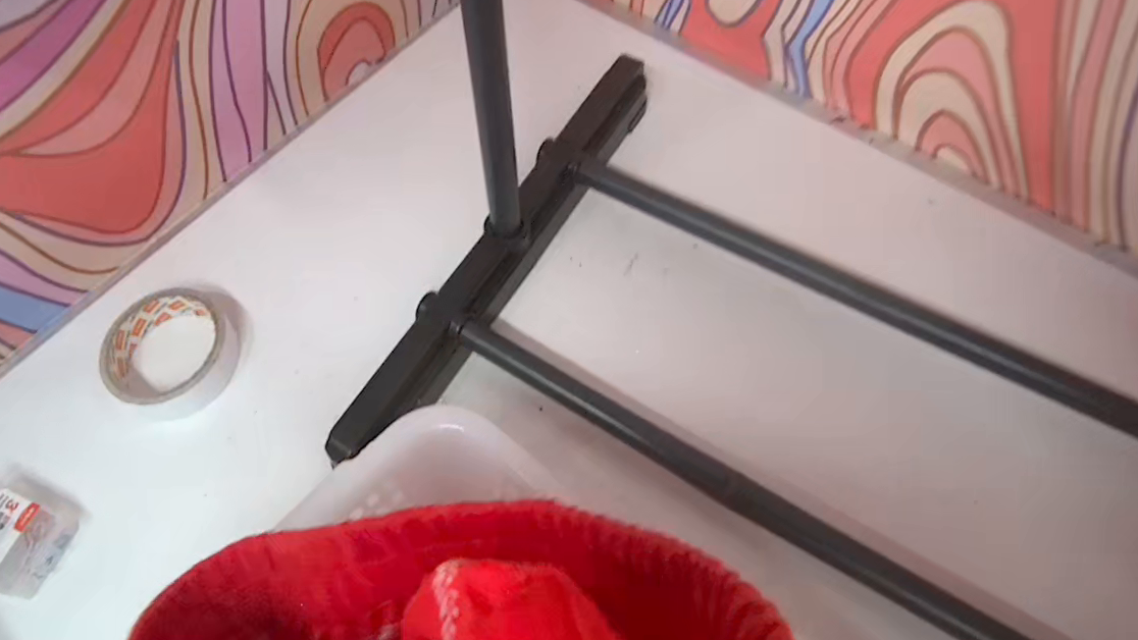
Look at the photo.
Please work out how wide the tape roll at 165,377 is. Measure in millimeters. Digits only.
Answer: 104
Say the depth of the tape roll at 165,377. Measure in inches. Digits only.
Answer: 19.8
